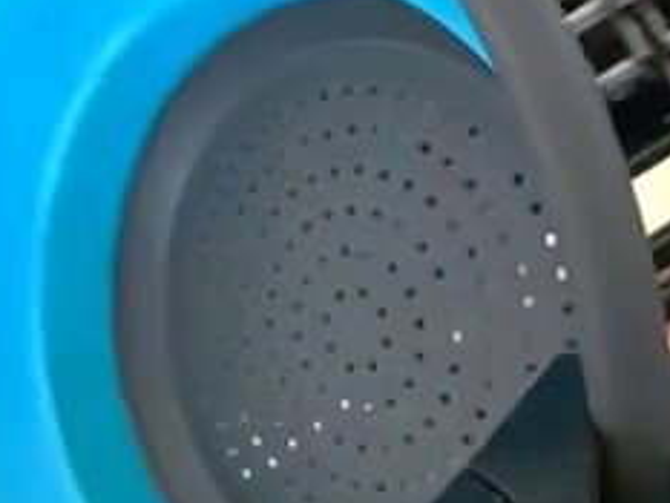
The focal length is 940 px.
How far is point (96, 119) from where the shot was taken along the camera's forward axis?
0.20 m

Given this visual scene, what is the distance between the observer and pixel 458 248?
0.15 m

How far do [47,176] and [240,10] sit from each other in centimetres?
5.5

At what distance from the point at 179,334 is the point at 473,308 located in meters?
0.07

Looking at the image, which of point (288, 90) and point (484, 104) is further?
point (288, 90)

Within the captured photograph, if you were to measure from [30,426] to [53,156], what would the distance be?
0.176 ft

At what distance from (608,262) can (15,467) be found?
147 millimetres

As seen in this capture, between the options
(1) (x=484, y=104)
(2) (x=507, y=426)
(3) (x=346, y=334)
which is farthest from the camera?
(3) (x=346, y=334)

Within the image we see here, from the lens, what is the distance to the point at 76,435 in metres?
0.20

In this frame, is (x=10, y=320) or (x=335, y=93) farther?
(x=10, y=320)

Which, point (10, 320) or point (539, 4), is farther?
point (10, 320)

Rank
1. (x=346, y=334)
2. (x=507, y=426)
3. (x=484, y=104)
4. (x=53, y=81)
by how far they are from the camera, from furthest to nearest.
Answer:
(x=53, y=81) → (x=346, y=334) → (x=484, y=104) → (x=507, y=426)

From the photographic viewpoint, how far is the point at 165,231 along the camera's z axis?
19.6 centimetres

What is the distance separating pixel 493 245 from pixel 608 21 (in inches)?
86.03

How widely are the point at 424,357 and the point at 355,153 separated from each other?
0.121 ft

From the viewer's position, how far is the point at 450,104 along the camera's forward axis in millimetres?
149

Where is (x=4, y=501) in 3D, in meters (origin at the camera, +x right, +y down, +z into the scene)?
(-0.062, 0.048, 0.194)

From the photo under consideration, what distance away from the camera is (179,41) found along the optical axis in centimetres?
18.3

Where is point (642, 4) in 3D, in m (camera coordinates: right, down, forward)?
(0.735, -0.595, 2.133)

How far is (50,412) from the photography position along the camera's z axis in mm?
200

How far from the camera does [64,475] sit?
0.645 ft

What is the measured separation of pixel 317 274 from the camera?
16.9 centimetres

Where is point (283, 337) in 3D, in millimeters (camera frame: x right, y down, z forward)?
(-9, 16, 176)
